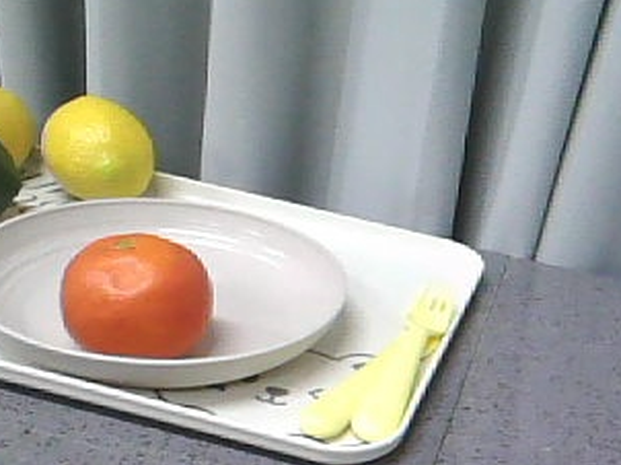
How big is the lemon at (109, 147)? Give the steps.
True span ≈ 6.7 cm
Edges: (42, 147), (153, 147)
Span in the image = 153 − 42 = 111 px
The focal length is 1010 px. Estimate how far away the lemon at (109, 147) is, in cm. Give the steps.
Depth = focal length × true span / span in the image = 1010 × 6.7 / 111 = 61.0 cm
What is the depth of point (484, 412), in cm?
52.2
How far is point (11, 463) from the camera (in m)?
0.431
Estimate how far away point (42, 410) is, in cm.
46.9
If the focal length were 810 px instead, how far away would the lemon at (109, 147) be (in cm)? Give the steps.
Depth = focal length × true span / span in the image = 810 × 6.7 / 111 = 48.9 cm
